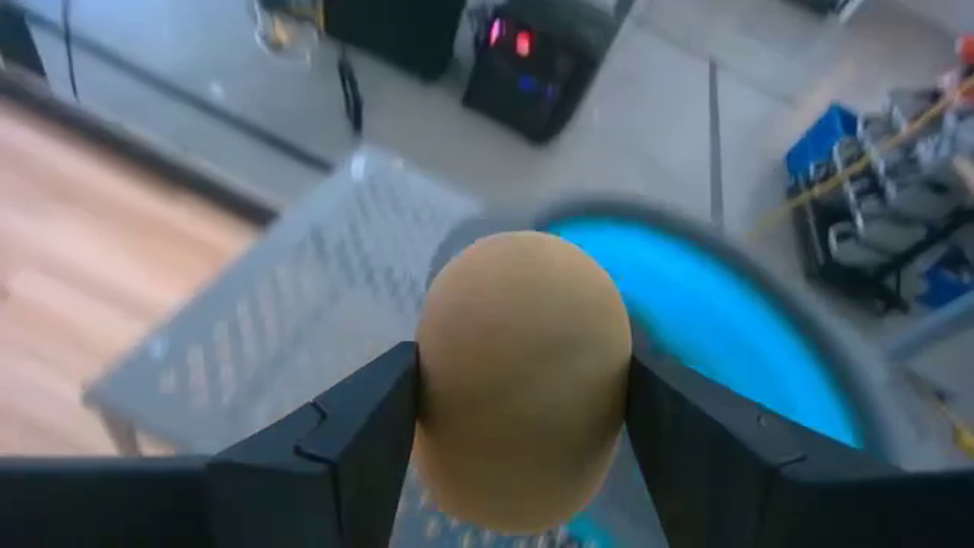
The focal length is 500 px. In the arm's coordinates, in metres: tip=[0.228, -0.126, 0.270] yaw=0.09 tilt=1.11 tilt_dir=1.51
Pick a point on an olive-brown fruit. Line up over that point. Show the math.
Olive-brown fruit: at (521, 398)
Going straight down, the gripper lands at: (530, 360)
Gap right in the picture ≈ -0.008 m
Gap up in the picture ≈ -0.016 m
Picture right, in the arm's axes = (cos(yaw), sin(yaw)) = (cos(0.09), sin(0.09)) = (0.996, 0.090)
Picture up, in the arm's axes = (-sin(yaw), cos(yaw)) = (-0.090, 0.996)
Move = gap right · picture right + gap up · picture up = -0.008 · (0.996, 0.090) + (-0.016) · (-0.090, 0.996) = (-0.007, -0.017) m
Goal = tip + move = (0.228, -0.126) + (-0.007, -0.017) = (0.221, -0.143) m
Length of the move = √((-0.007)² + (-0.017)²) = 0.018 m
Already lined up (within 0.02 m)? 0.018 < 0.02, so yes
